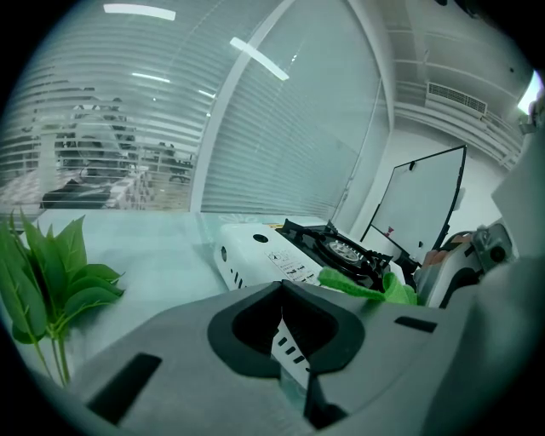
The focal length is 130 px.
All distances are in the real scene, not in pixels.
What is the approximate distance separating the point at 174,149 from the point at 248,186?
0.273 m

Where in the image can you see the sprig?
(52, 272)

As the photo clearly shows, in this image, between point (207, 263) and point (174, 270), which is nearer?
point (174, 270)

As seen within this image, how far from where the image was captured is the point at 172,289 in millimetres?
132

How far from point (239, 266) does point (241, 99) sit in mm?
447

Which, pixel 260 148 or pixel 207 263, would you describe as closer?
pixel 207 263

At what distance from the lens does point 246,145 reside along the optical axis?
1.283 ft

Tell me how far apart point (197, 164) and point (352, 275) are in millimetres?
422

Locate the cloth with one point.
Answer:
(395, 290)

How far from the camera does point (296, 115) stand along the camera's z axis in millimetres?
439

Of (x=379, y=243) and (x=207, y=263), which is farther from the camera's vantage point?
(x=379, y=243)

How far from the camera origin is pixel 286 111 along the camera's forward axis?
40.6cm

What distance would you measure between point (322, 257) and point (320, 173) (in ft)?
2.086

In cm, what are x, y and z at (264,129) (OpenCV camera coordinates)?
(-4.0, -30.6, 39.9)

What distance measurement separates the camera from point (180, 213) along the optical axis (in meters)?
0.316

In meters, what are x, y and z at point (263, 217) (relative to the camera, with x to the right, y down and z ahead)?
(-0.049, 0.002, 0.510)

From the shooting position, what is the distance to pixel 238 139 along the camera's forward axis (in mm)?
364

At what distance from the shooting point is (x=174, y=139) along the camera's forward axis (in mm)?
247

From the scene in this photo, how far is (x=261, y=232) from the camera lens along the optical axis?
0.664ft

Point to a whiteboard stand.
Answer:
(422, 204)
